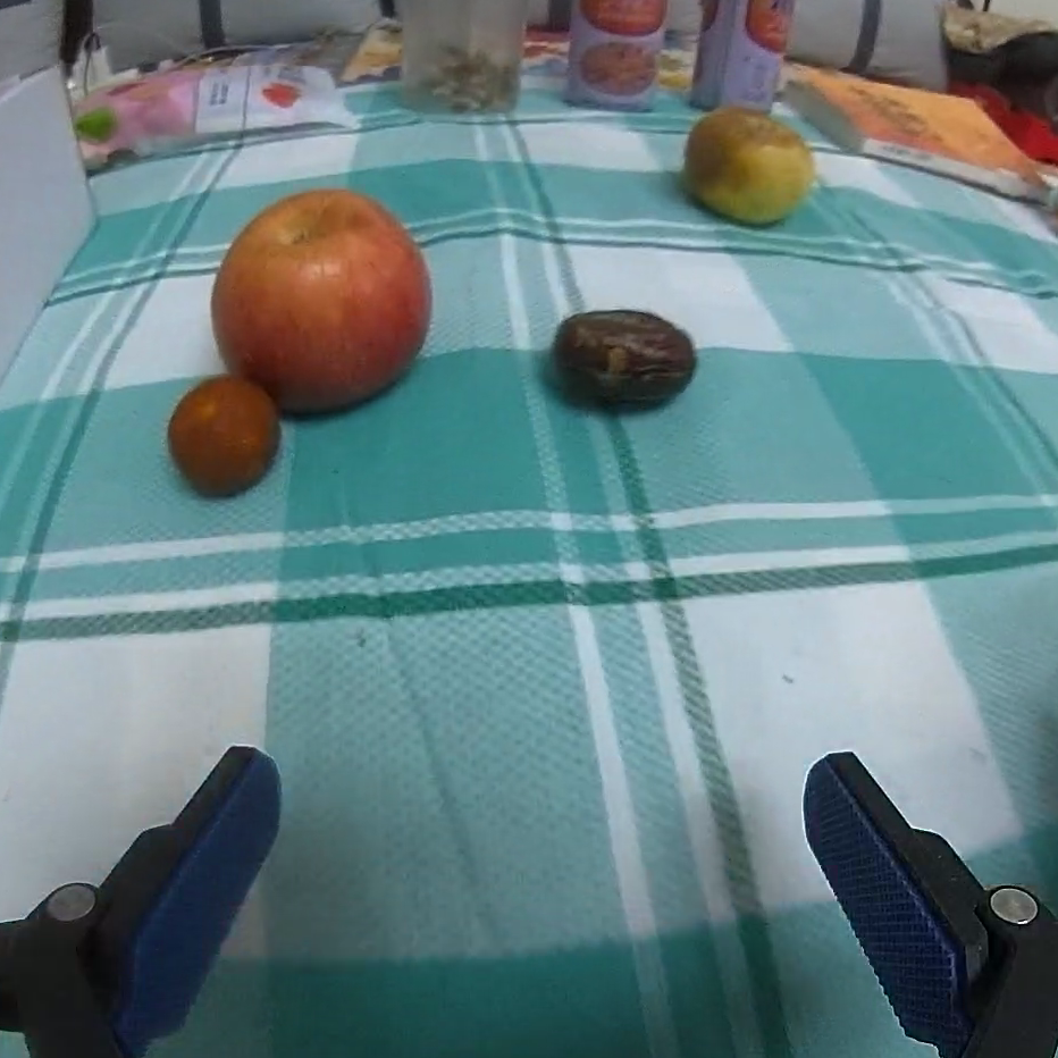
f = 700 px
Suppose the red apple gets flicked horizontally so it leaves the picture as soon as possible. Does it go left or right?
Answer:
left
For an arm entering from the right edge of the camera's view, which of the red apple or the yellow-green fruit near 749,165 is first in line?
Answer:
the yellow-green fruit
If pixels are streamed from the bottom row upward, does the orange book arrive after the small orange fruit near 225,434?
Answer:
yes
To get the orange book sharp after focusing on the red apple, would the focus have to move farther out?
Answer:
yes
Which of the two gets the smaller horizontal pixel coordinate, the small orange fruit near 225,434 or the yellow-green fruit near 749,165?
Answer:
the small orange fruit
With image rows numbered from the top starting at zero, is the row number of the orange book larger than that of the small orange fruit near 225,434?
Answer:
no
